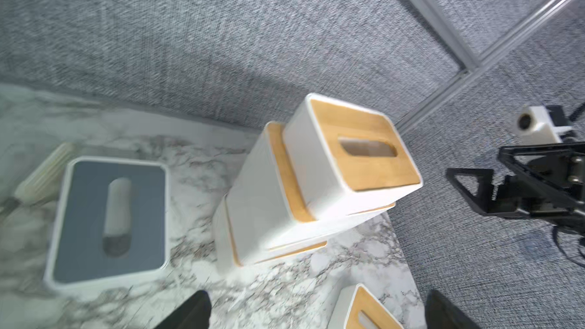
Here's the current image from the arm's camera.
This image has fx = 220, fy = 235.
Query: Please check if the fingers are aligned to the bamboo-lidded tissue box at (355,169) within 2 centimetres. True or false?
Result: False
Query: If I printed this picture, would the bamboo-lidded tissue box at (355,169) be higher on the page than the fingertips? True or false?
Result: True
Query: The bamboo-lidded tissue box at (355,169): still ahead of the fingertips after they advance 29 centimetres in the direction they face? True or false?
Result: False
